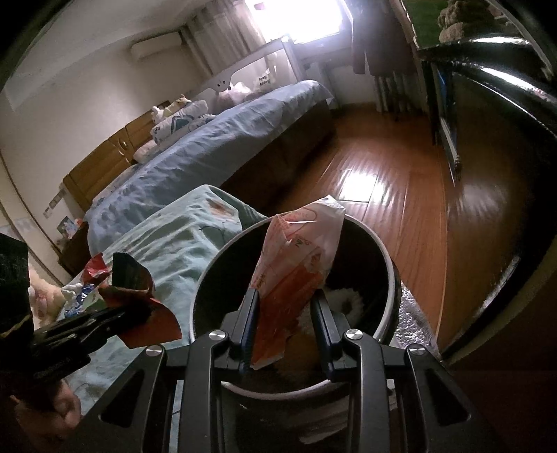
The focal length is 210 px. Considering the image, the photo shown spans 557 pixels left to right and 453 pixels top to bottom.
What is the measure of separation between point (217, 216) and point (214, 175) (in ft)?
1.577

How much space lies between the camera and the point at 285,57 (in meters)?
1.244

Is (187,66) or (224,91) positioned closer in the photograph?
(224,91)

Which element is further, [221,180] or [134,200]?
[221,180]

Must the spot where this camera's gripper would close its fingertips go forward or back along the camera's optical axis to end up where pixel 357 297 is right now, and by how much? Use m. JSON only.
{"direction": "forward", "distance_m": 0.097}

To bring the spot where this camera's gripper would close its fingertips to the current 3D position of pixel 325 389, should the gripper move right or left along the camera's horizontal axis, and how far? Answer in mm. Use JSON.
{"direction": "right", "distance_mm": 26}

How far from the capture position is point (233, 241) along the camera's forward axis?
0.247 metres

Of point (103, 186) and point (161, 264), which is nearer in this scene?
point (161, 264)

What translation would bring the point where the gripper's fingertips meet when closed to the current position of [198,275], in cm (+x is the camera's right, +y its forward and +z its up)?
(-9.7, 10.0, -0.5)

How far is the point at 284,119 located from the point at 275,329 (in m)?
1.133

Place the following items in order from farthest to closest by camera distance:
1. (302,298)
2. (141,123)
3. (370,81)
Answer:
(141,123), (370,81), (302,298)

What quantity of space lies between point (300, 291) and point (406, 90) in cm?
219.2

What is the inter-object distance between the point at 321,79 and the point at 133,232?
212.8 centimetres

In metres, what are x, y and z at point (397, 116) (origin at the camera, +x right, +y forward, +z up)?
(1.001, 1.440, 1.057)

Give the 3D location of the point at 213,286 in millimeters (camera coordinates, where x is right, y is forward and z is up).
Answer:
(-76, 225, -54)

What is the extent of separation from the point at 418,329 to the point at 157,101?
10.577 feet

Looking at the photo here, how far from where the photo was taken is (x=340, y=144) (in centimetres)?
132.7

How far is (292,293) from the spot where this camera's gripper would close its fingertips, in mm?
20

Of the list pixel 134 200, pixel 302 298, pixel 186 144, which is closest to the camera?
pixel 302 298

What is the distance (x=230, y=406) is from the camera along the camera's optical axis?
143 millimetres

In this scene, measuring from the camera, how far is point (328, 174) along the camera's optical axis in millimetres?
1136

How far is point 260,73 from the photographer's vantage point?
1532 millimetres

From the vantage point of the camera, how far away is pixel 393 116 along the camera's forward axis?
4.817ft

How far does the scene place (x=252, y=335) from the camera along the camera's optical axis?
90mm

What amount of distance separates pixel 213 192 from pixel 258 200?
0.627 m

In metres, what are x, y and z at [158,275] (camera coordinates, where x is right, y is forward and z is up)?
(-0.156, 0.235, -0.047)

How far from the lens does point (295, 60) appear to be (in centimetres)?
122.3
